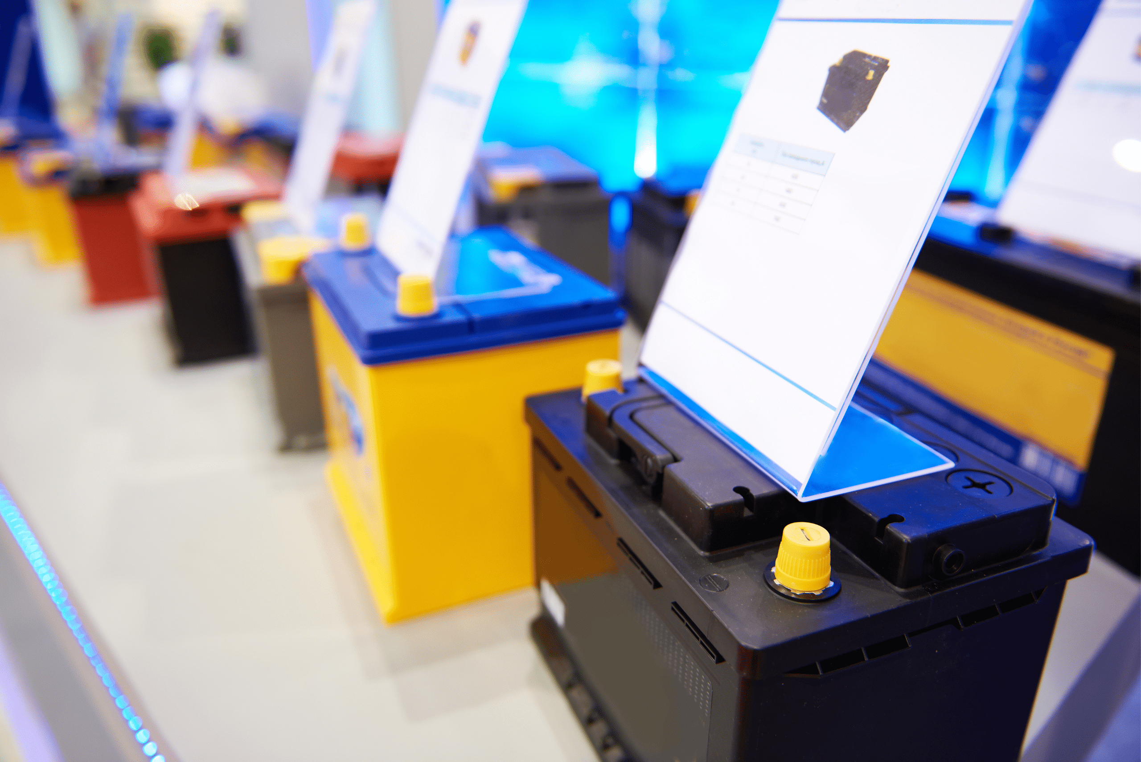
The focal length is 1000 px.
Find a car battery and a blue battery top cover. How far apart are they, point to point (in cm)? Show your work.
Car battery: pixel (447, 403), depth ≈ 56.0 cm
Blue battery top cover: pixel (465, 295), depth ≈ 57.2 cm
Gap across the image ≈ 6.1 cm
Depth gap = 57.2 − 56.0 = 1.2 cm
Straight-line distance = √(gap across the image² + depth gap²) = √(6.1² + 1.2²) = 6.2 cm
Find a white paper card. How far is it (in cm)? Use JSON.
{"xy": [192, 104], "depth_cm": 107.0}
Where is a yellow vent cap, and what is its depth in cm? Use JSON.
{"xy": [805, 558], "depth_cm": 37.0}
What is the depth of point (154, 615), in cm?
59.7
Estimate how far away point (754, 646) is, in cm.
35.3
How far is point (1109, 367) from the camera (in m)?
0.610
